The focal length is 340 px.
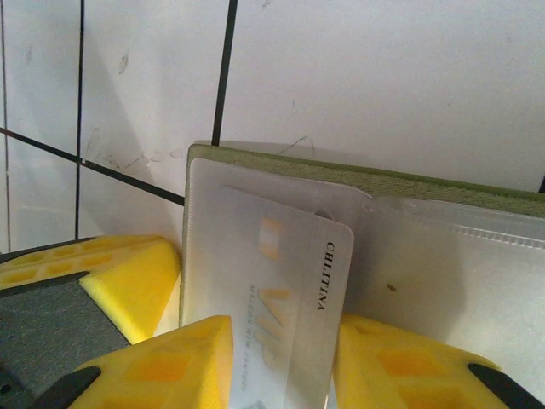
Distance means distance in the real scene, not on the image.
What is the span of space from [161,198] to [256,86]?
66 mm

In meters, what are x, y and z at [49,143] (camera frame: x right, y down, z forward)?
(-0.133, -0.039, 0.199)

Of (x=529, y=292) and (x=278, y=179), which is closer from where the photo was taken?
(x=529, y=292)

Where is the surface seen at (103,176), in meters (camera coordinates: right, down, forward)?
(-0.086, -0.016, 0.171)

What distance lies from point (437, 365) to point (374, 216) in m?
0.035

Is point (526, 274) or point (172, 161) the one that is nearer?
point (526, 274)

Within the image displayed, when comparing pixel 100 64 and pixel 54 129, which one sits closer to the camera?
pixel 100 64

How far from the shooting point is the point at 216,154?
0.385 ft

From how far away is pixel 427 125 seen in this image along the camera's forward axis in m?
0.084

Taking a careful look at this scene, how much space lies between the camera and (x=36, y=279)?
110mm

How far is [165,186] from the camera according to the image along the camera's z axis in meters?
0.144

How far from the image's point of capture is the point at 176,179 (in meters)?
0.140

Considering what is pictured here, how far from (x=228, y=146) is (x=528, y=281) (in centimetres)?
9.4

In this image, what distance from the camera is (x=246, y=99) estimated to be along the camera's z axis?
0.115 meters

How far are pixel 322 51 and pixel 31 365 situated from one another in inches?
5.08

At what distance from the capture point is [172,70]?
134 mm

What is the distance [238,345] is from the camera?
11.3 centimetres

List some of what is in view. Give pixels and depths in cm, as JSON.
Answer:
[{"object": "silver VIP credit card", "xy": [294, 281], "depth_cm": 9.6}, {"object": "olive-green card holder", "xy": [358, 175], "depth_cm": 9.1}]
